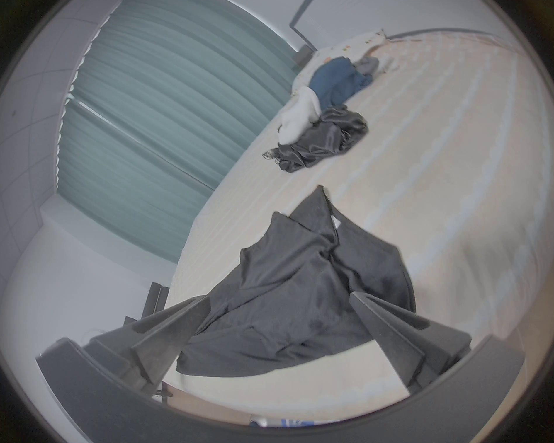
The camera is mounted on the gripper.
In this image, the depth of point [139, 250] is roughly 1.884 metres.
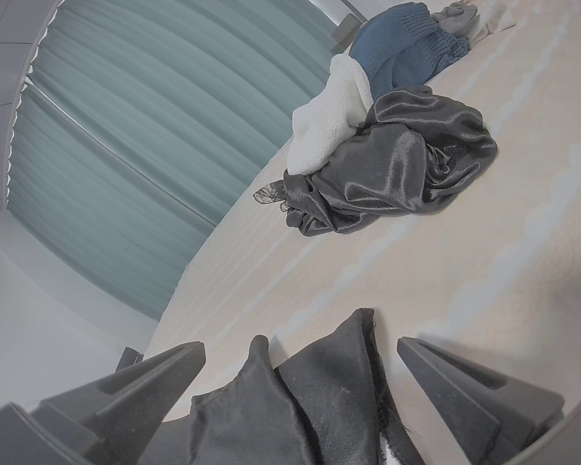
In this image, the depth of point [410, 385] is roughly 0.078 metres.
